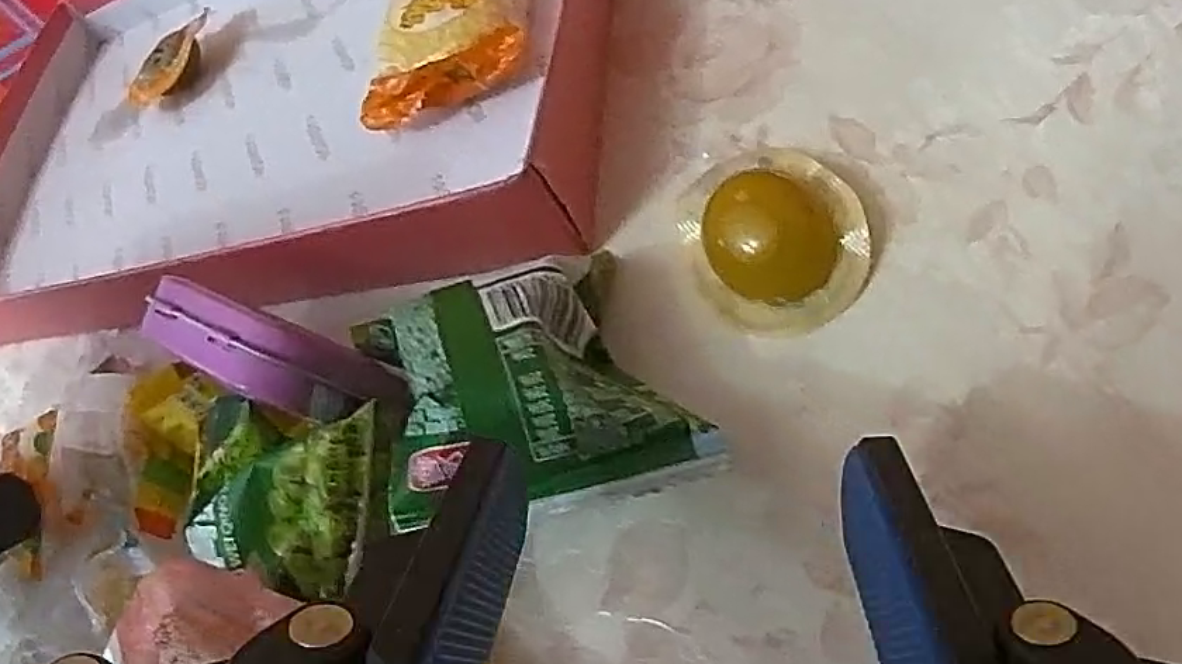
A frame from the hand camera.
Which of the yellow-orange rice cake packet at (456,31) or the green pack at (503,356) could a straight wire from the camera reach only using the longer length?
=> the yellow-orange rice cake packet
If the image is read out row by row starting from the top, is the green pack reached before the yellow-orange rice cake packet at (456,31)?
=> no
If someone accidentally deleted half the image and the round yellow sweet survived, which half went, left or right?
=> left
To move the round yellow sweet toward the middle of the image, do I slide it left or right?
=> left
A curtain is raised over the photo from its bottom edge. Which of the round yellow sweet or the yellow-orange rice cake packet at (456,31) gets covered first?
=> the round yellow sweet
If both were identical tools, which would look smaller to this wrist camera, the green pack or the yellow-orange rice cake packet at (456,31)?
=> the yellow-orange rice cake packet
